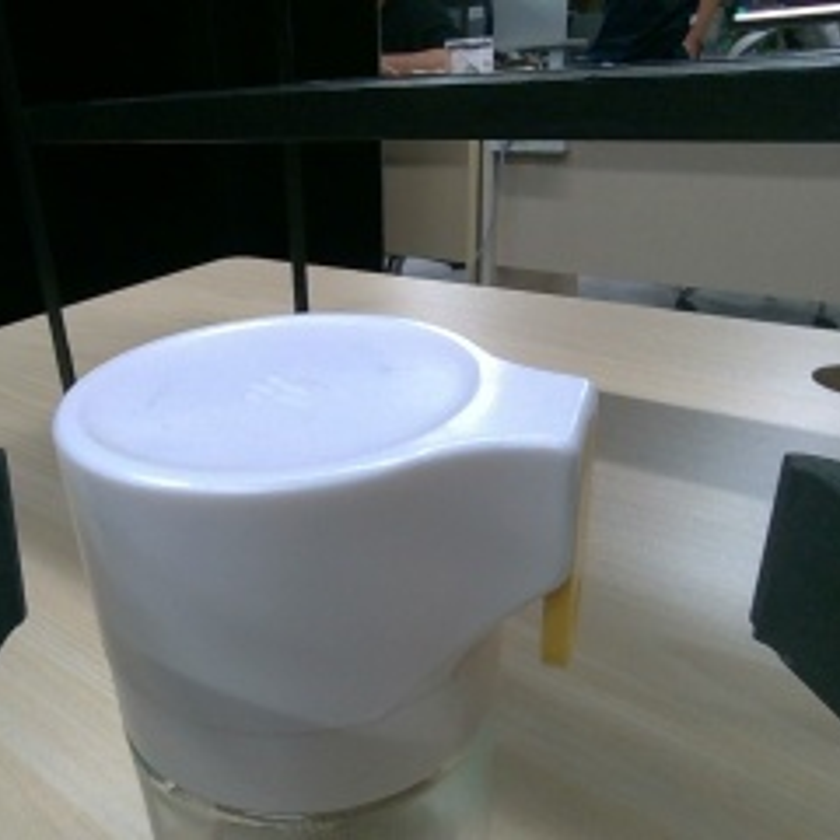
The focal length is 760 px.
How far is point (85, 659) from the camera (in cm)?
29.4
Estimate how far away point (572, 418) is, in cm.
8.7
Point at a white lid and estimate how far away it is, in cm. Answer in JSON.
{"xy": [316, 509], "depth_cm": 7.9}
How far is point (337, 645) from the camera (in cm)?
8.7
